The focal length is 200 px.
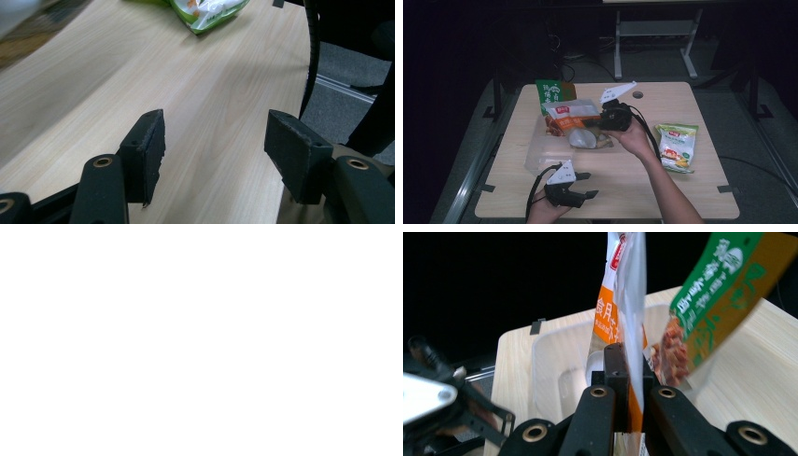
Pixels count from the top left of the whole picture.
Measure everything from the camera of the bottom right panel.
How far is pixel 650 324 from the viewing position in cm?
36.0

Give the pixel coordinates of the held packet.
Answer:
(627, 302)

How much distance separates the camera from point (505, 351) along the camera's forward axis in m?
0.434

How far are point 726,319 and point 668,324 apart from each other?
12.9 centimetres

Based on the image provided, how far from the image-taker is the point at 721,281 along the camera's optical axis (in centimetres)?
21.3

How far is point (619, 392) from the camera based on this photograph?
0.258ft

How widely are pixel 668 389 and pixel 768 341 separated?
1.354 ft

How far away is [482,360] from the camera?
121.3cm

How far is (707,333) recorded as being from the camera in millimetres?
214

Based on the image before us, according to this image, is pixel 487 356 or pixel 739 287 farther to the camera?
pixel 487 356

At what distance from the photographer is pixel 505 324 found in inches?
40.11

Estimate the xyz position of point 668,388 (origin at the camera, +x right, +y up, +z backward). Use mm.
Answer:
(25, -16, -73)

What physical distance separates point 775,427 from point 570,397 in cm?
29.4

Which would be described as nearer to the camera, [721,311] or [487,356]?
[721,311]

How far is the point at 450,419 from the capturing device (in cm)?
17.1

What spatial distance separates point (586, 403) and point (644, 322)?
30.6 centimetres

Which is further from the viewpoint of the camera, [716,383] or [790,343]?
[790,343]

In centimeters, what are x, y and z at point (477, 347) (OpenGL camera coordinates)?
(-66.6, -2.3, -108.8)
